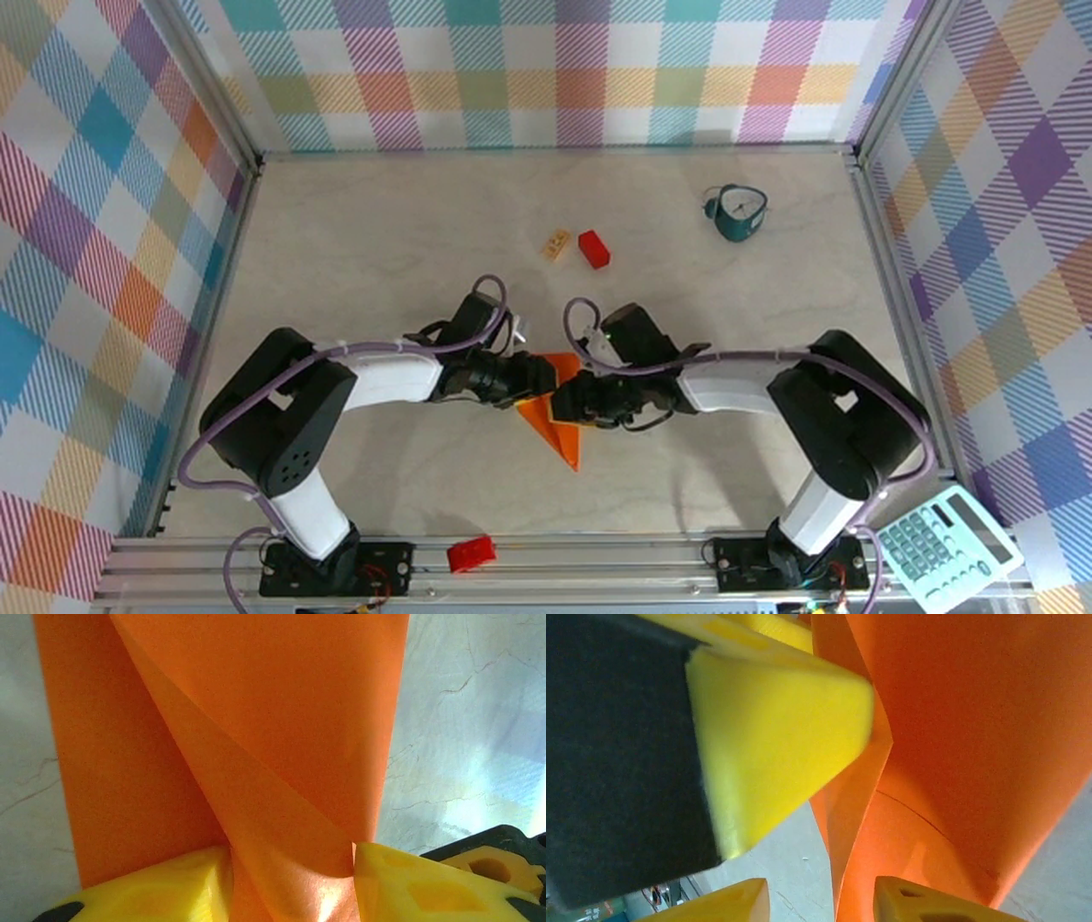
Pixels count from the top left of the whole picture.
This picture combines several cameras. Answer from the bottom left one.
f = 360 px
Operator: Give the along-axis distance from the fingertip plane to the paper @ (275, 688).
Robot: roughly 1.6 cm
